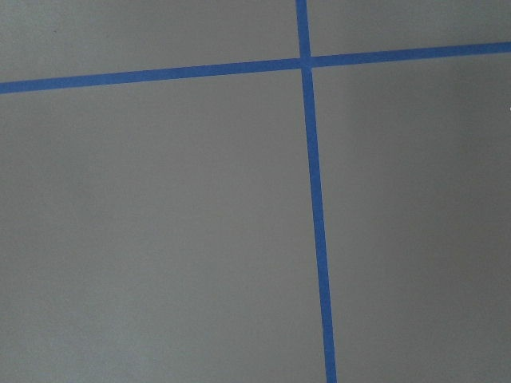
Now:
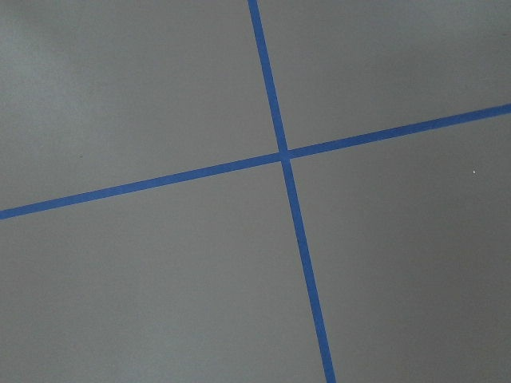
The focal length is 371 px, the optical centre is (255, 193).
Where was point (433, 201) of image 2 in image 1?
[462, 135]
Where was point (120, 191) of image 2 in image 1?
[104, 80]
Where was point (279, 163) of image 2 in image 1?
[299, 70]
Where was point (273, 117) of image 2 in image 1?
[298, 15]
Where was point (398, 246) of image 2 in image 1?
[418, 180]
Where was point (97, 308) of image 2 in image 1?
[63, 218]
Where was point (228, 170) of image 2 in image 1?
[238, 71]
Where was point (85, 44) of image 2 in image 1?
out of view
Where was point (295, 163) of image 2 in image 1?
[317, 73]
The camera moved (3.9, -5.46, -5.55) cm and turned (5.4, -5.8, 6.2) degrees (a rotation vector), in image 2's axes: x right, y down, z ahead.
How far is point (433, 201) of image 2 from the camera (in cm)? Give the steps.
Same point in image 1: (462, 135)
Lens distortion: small
Without the rotation = (462, 135) rotated by (-5.4, 5.8, -6.2) degrees = (505, 143)
Parallax in x = 505 - 433 = 72 px
Pixels from centre = 505 - 255 = 250 px
Depth = (focal length · move right - pixels from centre · move ahead) / parallax = (371 · 3.9 - 250 · (-5.55)) / 72 = (1446.9 - (-1387.5)) / 72 = 2834.4 / 72 = 39.4 cm
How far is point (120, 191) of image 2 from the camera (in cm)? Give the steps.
Same point in image 1: (104, 80)
Lens distortion: small
Without the rotation = (104, 80) rotated by (-5.4, 5.8, -6.2) degrees = (140, 134)
Parallax in y = 134 - 191 = -57 px
Pixels from centre = 134 - 193 = -59 px
Depth = (focal length · move down - pixels from centre · move ahead) / parallax = (371 · (-5.46) - (-59) · (-5.55)) / (-57) = (-2025.66 - 327.45) / (-57) = -2353.11 / (-57) = 41.3 cm
